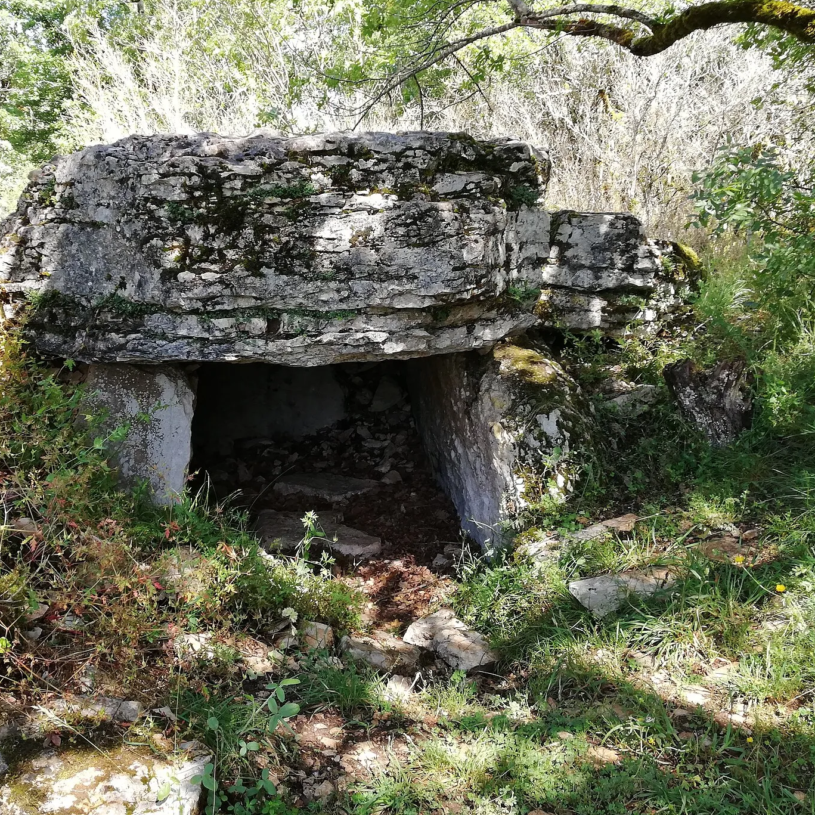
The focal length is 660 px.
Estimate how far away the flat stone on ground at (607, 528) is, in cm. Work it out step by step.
Edges: (569, 537), (637, 516)
Real size ≈ 41.7 cm
Size in pixels = √((637 − 569)² + (537 − 516)²) = 71 px
Depth = focal length × real size / size in pixels = 660 × 41.7 / 71 = 387.6 cm
